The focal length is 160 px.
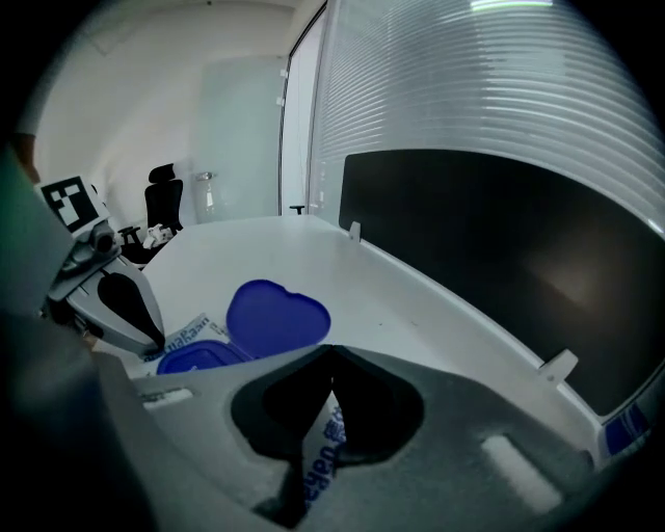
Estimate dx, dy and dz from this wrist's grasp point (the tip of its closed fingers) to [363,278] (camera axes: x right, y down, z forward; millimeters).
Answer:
(58, -31, 182)

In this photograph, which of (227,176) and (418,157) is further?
(227,176)

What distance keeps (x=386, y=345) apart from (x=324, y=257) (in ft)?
0.769

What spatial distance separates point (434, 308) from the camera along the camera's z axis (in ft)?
0.735

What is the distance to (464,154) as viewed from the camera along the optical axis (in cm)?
16.7

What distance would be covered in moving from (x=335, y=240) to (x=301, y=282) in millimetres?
225

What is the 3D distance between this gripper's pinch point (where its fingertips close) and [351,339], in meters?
0.079

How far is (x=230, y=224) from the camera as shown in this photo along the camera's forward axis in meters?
0.531

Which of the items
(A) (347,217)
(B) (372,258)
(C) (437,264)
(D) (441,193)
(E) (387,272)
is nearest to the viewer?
(D) (441,193)

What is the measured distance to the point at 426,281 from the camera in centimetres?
27.7

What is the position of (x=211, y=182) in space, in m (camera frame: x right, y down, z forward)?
(-1.187, -0.811, 1.168)

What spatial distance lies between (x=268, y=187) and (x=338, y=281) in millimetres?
1510

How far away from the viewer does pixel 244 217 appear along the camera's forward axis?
144.0 cm

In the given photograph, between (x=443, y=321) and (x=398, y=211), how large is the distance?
227mm

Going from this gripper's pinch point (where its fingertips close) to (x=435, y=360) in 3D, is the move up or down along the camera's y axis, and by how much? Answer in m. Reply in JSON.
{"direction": "down", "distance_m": 0.055}

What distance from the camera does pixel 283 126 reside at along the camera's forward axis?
1111 mm

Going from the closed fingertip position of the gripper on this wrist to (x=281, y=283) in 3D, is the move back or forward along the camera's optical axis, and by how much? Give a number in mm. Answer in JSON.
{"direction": "forward", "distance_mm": 147}

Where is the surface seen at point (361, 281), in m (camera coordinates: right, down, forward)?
(0.047, 0.026, 0.282)

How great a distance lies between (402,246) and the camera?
316mm

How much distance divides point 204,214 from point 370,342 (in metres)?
1.869

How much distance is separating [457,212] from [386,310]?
0.627 ft

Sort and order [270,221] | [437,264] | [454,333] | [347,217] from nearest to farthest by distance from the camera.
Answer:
[454,333]
[437,264]
[347,217]
[270,221]

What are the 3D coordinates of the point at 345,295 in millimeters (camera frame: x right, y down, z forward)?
(16, 45, 243)

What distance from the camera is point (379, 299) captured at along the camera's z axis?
9.44 inches

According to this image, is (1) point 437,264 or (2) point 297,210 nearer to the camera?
(1) point 437,264

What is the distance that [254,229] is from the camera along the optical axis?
0.499 m
